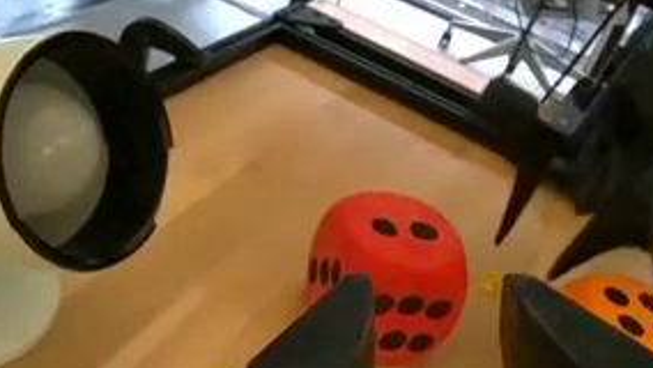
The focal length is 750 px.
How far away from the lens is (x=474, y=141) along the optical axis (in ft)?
2.733

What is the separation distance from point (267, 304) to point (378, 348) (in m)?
0.089

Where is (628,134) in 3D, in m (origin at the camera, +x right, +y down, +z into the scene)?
(0.190, -0.031, 0.458)

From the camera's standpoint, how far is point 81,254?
37.2cm

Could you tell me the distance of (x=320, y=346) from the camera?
0.081 metres

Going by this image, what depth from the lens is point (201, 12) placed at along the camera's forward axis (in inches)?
127.36

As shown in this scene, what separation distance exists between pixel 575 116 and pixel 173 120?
14.55 inches

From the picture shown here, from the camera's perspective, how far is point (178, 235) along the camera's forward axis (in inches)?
22.33

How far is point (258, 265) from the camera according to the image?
56.4cm

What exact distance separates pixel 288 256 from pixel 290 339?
0.499 meters

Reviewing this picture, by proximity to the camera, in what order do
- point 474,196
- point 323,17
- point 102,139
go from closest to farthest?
1. point 102,139
2. point 474,196
3. point 323,17

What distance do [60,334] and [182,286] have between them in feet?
0.296

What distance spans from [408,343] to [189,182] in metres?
0.238

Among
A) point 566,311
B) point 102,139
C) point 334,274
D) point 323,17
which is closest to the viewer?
point 566,311

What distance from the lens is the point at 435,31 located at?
136.56 inches

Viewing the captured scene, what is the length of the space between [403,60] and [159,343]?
1.794ft

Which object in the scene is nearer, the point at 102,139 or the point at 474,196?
the point at 102,139

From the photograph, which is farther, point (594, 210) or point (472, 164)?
point (472, 164)

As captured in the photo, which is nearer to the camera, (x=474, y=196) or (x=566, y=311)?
(x=566, y=311)

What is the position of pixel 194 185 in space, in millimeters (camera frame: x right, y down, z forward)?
(-109, 1, 625)

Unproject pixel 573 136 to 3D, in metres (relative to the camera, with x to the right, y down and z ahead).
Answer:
(0.164, -0.031, 0.484)

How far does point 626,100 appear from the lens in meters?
0.447

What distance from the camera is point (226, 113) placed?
73.0cm
